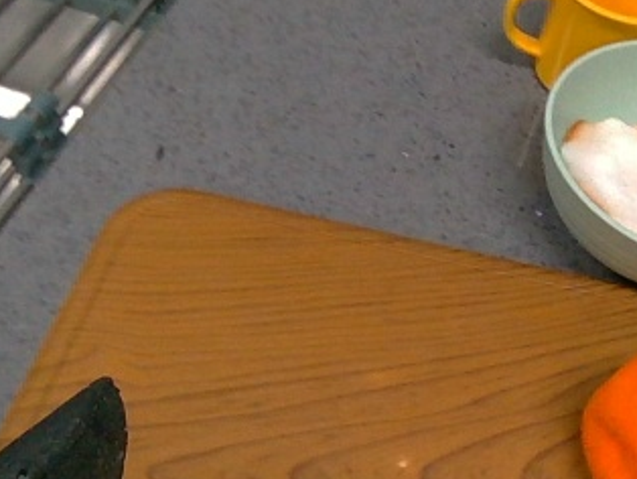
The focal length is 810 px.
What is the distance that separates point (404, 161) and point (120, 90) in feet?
0.51

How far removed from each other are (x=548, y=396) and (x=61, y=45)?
1.292 ft

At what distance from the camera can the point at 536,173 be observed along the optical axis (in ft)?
1.33

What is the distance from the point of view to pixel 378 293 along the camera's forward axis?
345mm

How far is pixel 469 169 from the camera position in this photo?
0.41 metres

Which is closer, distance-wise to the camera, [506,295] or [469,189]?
[506,295]

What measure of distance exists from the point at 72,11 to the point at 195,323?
12.81 inches

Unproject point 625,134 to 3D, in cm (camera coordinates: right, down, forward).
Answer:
(15.0, -5.1, 38.6)

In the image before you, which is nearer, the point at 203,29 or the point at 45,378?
the point at 45,378

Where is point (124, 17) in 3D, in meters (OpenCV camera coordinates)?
(-0.132, -0.152, 0.570)

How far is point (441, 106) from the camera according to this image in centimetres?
43.3

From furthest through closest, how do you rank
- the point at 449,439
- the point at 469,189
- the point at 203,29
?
the point at 203,29 → the point at 469,189 → the point at 449,439

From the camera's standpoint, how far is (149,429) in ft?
1.00

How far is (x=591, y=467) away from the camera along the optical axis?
0.915 ft

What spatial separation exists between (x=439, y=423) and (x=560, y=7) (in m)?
0.22

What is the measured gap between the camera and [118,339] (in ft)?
1.08

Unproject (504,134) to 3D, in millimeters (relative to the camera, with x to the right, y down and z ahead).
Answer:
(98, -55, 421)

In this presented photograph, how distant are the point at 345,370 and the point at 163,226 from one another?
0.351 feet

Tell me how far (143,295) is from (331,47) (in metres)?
0.20

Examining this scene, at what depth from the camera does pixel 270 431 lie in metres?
0.31

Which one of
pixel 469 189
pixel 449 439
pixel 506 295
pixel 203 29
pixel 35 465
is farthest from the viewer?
pixel 203 29

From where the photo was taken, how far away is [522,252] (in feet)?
1.23

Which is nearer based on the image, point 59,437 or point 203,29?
point 59,437
